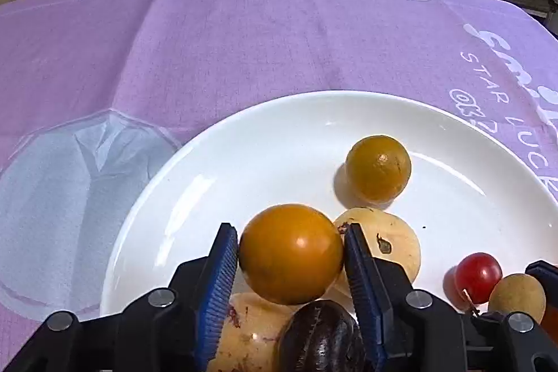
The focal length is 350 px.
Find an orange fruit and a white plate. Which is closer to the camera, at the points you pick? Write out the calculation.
Orange fruit: pixel (291, 248), depth ≈ 9.9 cm
White plate: pixel (470, 197), depth ≈ 20.0 cm
Compare the depths: 9.9 < 20.0
Closer: orange fruit
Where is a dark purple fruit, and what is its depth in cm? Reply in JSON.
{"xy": [319, 353], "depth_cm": 9.5}
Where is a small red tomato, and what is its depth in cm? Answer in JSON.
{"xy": [477, 273], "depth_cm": 14.6}
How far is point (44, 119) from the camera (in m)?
0.23
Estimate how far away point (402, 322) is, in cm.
7.1
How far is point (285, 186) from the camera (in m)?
0.20
